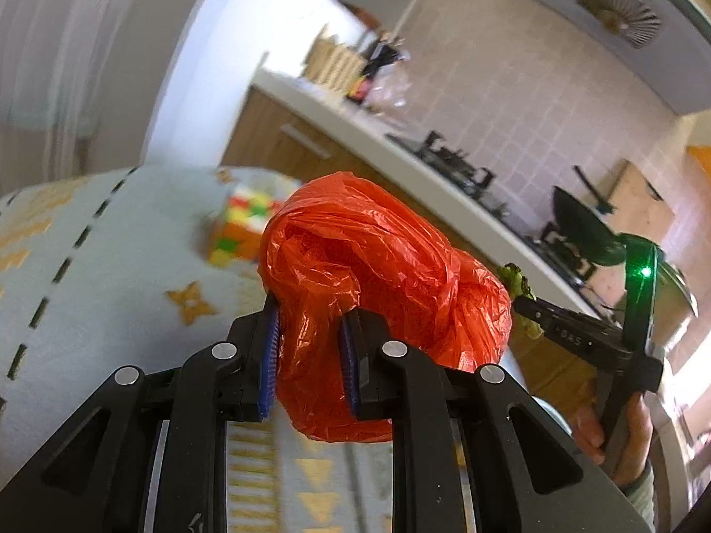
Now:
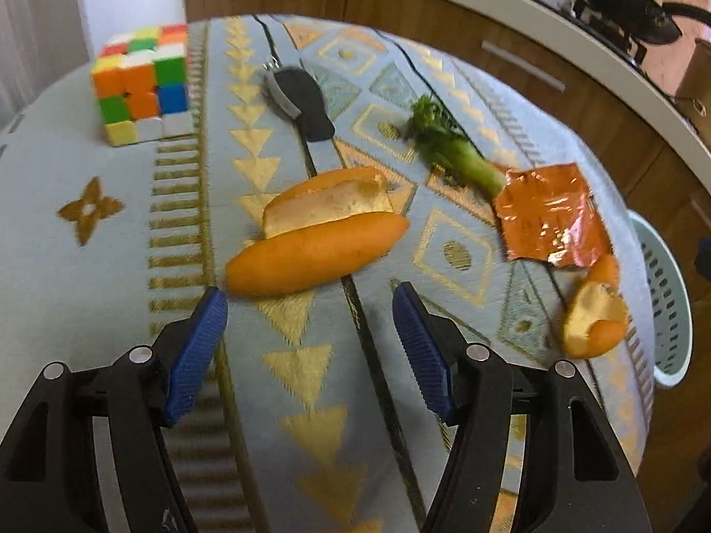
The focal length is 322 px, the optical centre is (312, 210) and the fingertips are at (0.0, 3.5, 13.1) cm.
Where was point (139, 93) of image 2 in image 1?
[248, 246]
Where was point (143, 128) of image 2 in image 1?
[237, 263]
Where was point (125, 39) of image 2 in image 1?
[244, 196]
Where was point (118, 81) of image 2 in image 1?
[242, 234]
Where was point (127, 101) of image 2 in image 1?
[238, 245]
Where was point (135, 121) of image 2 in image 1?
[235, 257]
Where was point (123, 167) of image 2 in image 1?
[217, 284]
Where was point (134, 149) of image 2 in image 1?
[225, 274]
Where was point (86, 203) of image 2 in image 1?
[189, 297]
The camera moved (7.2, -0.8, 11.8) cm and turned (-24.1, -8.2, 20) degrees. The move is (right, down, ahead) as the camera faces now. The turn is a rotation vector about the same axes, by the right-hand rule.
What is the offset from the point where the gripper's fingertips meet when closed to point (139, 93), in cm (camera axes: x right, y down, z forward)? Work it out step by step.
Match in image 1: (248, 246)
Lens distortion: too large to triangulate
Depth ≈ 14.9 cm
Right of the camera ≈ -9.5 cm
Down from the camera ≈ -6.4 cm
From the fingertips = (right, down, depth) - fingertips = (-9.5, -6.4, 14.9) - (0.0, 3.5, 13.1) = (-9.5, -9.9, 1.8) cm
Would the fingertips close on that exact spot? no
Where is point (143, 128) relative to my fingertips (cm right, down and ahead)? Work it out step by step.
Match in image 1: (237, 263)
Lens distortion: too large to triangulate
Depth ≈ 16.7 cm
Right of the camera ≈ -10.0 cm
Down from the camera ≈ -4.9 cm
From the fingertips = (right, down, depth) - fingertips = (-10.0, -4.9, 16.7) - (0.0, 3.5, 13.1) = (-10.0, -8.4, 3.6) cm
Would the fingertips close on that exact spot? no
